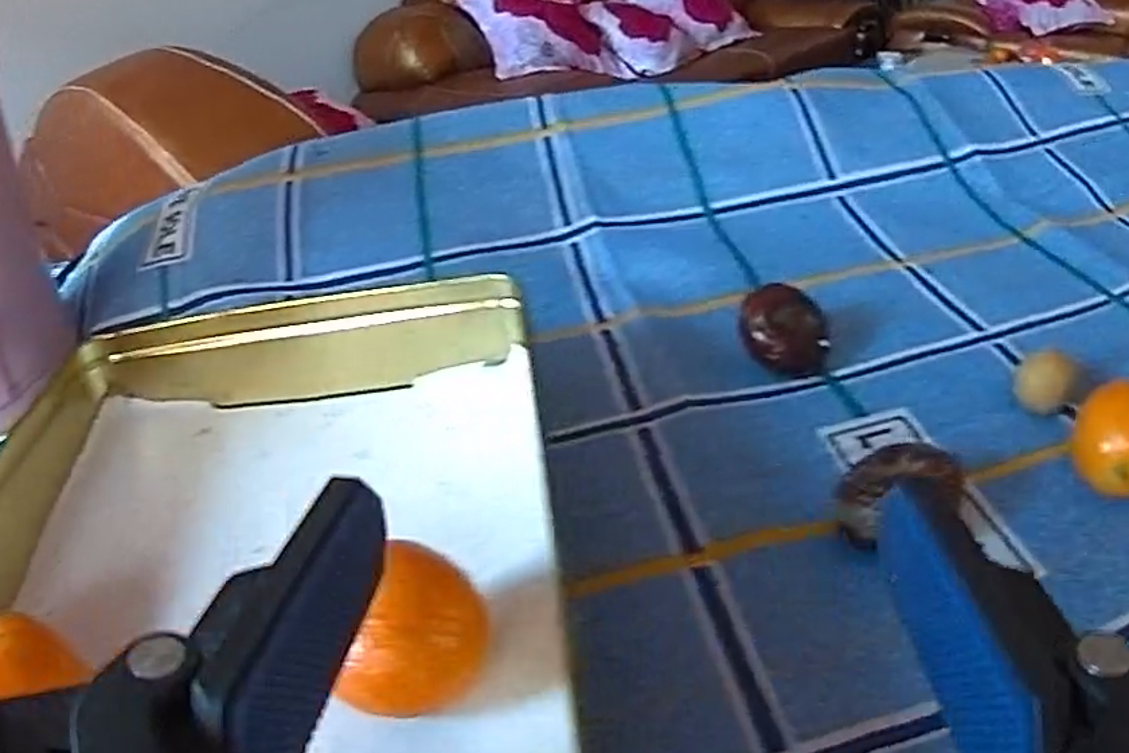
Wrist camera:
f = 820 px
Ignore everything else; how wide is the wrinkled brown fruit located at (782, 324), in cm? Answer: 4 cm, roughly.
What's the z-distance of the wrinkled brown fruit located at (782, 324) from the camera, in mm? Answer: Roughly 318 mm.
